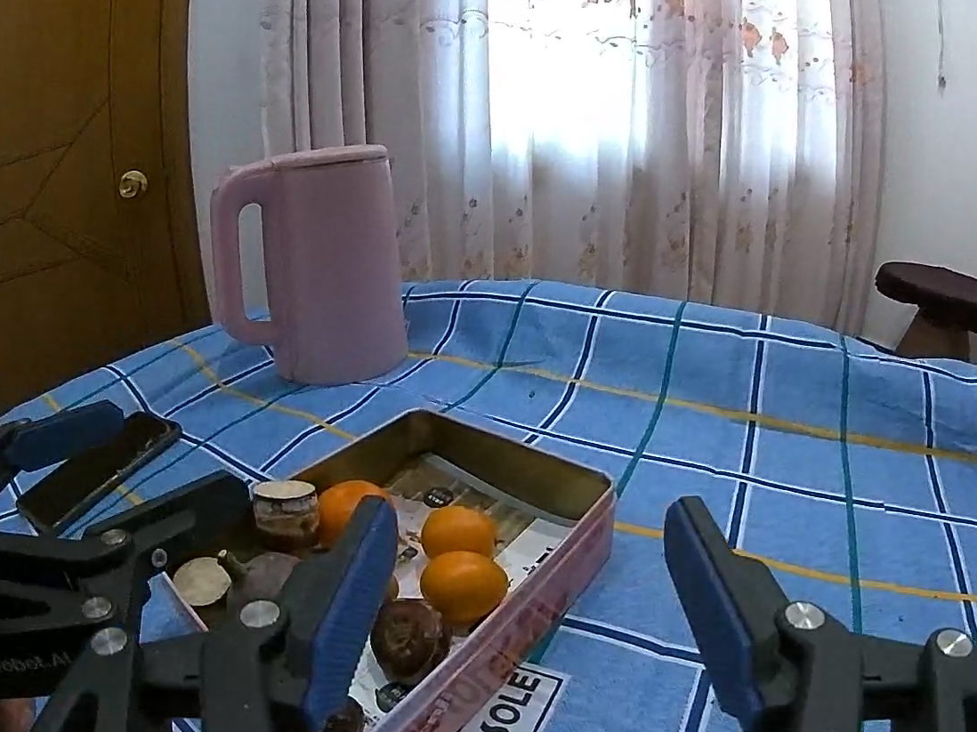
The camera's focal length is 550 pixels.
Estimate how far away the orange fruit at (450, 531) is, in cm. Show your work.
True size ≈ 3.8 cm
Endpoints: (421, 531), (495, 531)
Apparent size = 495 - 421 = 74 px
Depth = focal length * true size / apparent size = 550 * 3.8 / 74 = 28.2 cm
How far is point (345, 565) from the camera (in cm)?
9.1
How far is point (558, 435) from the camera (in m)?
0.406
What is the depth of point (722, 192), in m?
1.532
